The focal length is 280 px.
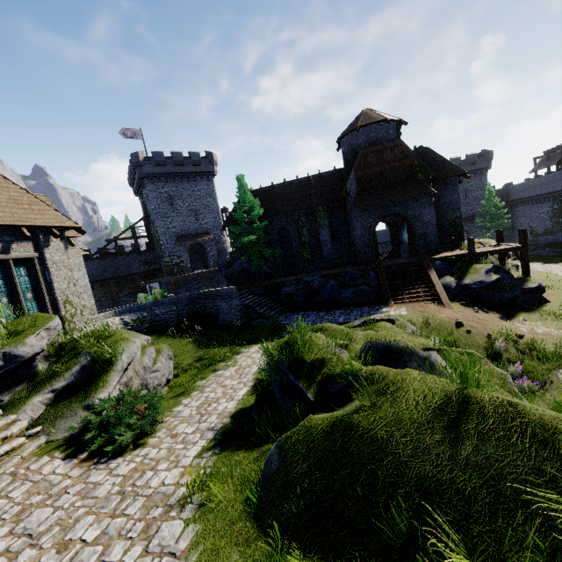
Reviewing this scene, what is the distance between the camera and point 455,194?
2366 cm

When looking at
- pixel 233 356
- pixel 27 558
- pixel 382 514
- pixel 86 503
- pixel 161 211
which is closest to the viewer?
pixel 382 514

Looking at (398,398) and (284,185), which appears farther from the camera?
(284,185)

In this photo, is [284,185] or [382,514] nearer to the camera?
[382,514]

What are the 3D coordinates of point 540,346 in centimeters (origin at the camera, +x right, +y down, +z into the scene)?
(1127, 284, 1220)

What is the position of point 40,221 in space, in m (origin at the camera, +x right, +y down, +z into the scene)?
(-11.84, -2.92, 13.85)

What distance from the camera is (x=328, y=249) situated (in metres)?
26.7

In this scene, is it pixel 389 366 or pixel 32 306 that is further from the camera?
pixel 32 306

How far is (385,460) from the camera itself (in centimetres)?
395

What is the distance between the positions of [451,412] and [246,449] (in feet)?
13.5

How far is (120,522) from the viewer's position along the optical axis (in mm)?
4641

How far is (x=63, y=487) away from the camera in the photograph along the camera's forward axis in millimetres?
5723

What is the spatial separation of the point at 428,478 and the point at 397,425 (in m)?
0.74

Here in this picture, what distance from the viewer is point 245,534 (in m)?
4.09

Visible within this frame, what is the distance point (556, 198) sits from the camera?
40469 mm

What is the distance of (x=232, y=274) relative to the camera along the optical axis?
25406 millimetres

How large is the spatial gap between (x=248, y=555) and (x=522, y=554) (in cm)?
321

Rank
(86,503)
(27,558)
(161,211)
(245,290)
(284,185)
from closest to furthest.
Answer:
(27,558), (86,503), (245,290), (284,185), (161,211)

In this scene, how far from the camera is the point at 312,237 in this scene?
27.1m

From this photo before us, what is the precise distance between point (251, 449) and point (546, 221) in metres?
57.1

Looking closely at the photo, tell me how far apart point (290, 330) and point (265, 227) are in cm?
2069

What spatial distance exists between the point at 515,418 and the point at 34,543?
753 cm

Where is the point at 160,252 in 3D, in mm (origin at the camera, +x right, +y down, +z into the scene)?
(-17134, -4050, 39875)
